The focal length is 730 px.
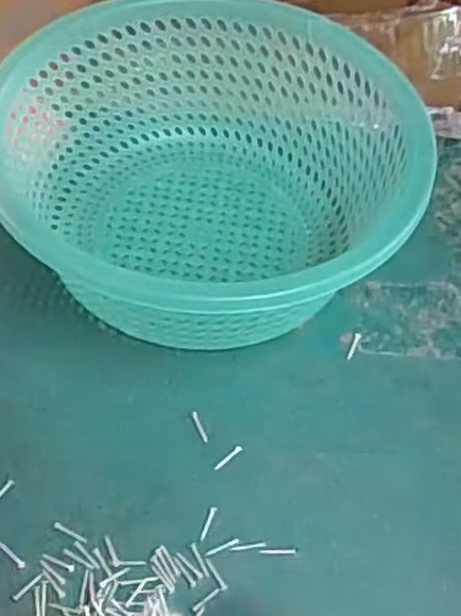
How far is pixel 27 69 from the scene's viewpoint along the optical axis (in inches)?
19.31

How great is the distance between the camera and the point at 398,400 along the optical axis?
1.541ft

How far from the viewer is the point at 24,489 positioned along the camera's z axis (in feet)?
1.363

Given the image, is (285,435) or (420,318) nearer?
(285,435)

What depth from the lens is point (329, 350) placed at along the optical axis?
48.9 centimetres

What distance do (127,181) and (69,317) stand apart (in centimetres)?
13.0

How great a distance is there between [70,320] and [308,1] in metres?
1.117

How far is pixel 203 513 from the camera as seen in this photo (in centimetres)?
41.3

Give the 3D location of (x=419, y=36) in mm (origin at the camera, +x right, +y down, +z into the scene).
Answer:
(251, -358, 1025)

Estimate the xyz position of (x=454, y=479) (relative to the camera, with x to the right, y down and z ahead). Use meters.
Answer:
(0.136, 0.104, 0.443)

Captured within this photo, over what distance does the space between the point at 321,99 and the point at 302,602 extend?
0.350m

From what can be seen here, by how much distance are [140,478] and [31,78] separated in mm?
274

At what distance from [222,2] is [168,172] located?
0.124 meters

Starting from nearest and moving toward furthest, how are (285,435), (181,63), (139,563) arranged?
(139,563)
(285,435)
(181,63)

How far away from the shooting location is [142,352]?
479mm

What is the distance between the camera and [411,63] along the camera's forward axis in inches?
41.19

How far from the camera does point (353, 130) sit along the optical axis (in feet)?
1.772

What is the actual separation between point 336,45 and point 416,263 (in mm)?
162

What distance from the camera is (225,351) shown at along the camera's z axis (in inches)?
18.93

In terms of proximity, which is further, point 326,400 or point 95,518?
point 326,400

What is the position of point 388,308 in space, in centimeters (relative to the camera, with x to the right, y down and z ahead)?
(11.0, 0.1, 51.8)

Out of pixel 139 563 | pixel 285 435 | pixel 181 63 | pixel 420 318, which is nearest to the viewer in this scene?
pixel 139 563

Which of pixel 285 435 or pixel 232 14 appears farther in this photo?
pixel 232 14
